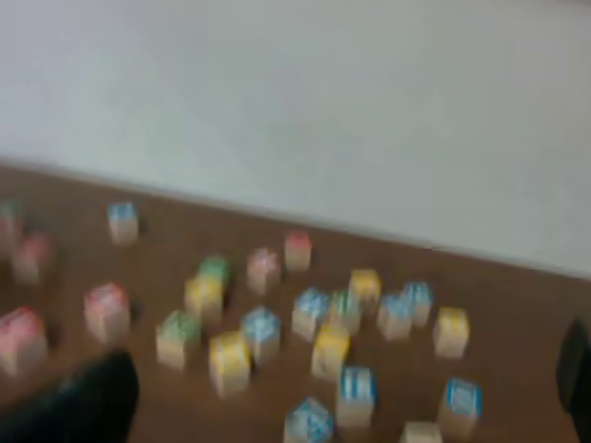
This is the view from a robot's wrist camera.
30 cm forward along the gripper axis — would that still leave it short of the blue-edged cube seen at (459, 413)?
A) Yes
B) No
B
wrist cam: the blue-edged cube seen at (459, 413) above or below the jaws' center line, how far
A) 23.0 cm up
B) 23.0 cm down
B
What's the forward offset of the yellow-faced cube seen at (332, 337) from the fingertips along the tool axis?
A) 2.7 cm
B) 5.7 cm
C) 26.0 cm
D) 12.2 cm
C
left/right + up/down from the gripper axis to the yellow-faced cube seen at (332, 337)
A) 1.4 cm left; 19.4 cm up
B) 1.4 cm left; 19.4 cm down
B
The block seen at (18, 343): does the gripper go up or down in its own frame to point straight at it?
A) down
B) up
A
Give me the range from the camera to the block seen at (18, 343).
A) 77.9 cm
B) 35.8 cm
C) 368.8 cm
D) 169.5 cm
B
